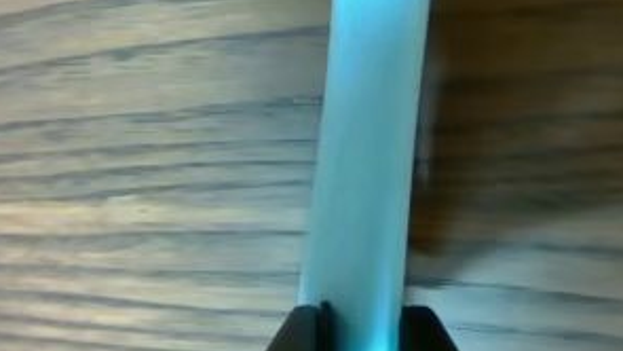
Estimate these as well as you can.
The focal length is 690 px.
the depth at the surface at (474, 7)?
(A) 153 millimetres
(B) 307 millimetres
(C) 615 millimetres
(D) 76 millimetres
D
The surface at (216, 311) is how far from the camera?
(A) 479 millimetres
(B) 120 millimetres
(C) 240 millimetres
B
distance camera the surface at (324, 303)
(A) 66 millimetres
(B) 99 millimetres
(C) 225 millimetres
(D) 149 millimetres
B
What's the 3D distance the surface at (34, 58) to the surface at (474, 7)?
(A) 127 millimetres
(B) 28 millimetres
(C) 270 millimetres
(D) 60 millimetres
D
